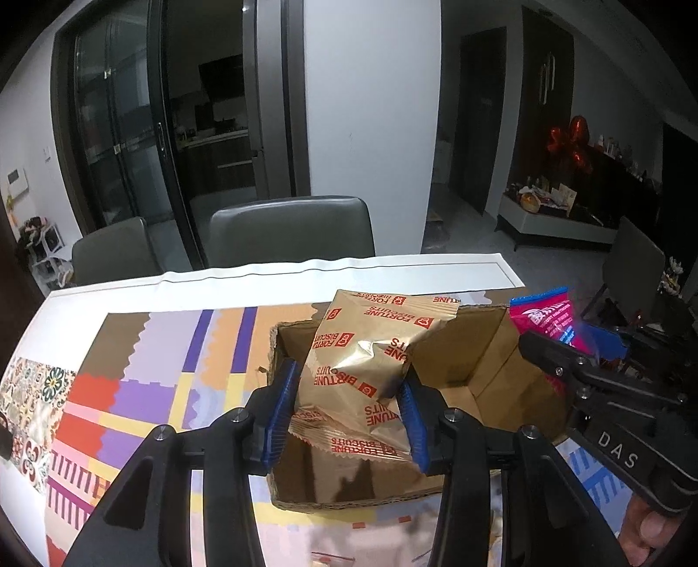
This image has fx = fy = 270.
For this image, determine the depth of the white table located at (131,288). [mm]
508 mm
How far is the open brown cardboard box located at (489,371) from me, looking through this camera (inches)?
10.9 in
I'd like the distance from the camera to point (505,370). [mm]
245 mm
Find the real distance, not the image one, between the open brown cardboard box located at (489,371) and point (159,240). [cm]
179.7 cm
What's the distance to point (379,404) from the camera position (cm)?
9.1 cm
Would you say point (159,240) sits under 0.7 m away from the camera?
no
